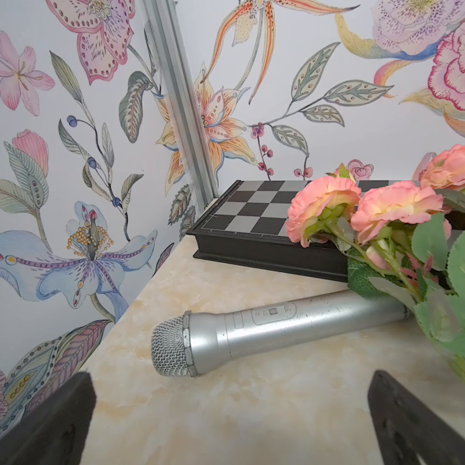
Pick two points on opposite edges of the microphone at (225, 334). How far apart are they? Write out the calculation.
Actual span ≈ 17.8 cm
Opposite edges: (151, 355), (361, 297)
Span in pixels = √((361 - 151)² + (355 - 297)²) = 218 px
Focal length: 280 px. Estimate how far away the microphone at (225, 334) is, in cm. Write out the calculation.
Distance from the camera = focal length · actual span / span in pixels = 280 · 17.8 / 218 = 22.9 cm
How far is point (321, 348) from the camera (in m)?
0.237
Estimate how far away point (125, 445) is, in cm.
20.6
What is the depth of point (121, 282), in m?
0.398
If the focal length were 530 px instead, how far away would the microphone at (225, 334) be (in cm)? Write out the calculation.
Distance from the camera = focal length · actual span / span in pixels = 530 · 17.8 / 218 = 43.3 cm
